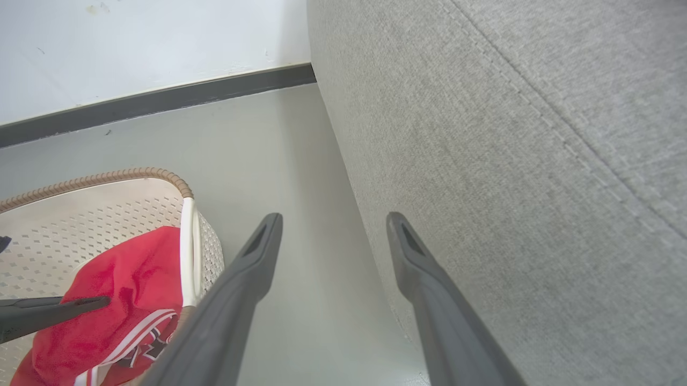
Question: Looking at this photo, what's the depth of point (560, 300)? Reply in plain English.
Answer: Point (560, 300) has a depth from the camera of 95 mm.

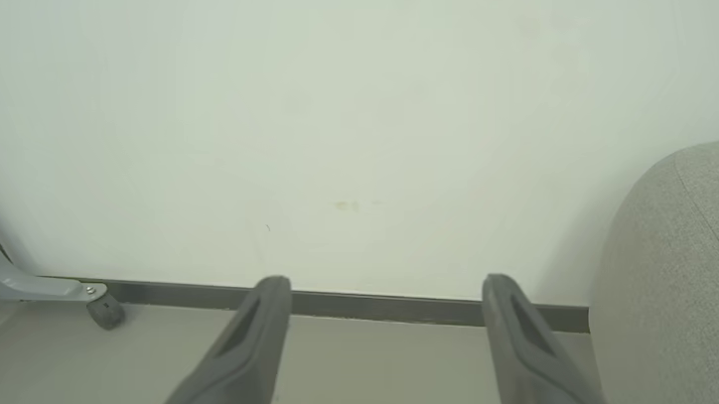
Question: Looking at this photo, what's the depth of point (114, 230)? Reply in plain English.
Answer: Point (114, 230) has a depth from the camera of 823 mm.

